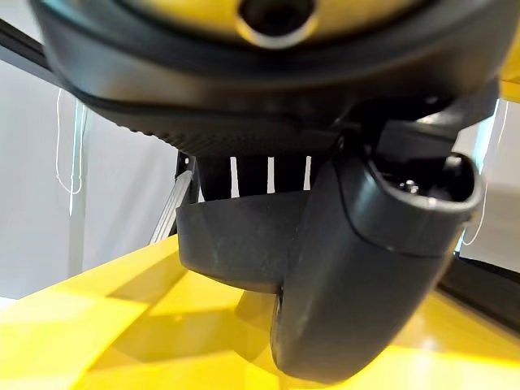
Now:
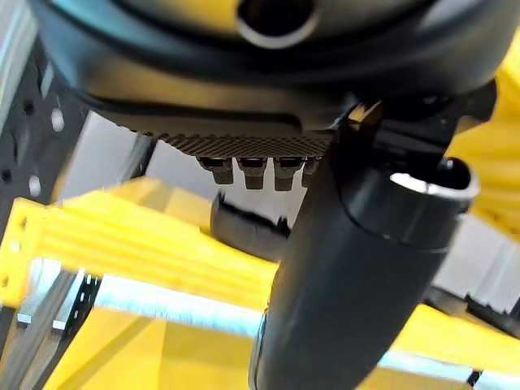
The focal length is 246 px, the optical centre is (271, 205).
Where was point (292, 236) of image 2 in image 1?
on the gripper
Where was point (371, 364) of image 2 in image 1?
on the gripper
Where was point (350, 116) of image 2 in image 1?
on the gripper
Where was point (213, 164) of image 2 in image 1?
on the gripper
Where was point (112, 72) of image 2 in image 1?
on the gripper
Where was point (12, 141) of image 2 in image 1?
out of view
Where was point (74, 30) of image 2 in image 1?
on the gripper
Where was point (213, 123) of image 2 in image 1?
on the gripper
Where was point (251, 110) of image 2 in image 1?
on the gripper
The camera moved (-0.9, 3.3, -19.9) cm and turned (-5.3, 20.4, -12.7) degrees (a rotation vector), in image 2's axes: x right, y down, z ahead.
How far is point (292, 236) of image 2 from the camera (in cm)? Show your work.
Match in image 1: it moves with the camera, so can't triangulate
Depth by eye ≈ 7.5 cm
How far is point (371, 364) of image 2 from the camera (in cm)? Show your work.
Match in image 1: it moves with the camera, so can't triangulate
Depth by eye ≈ 6.7 cm
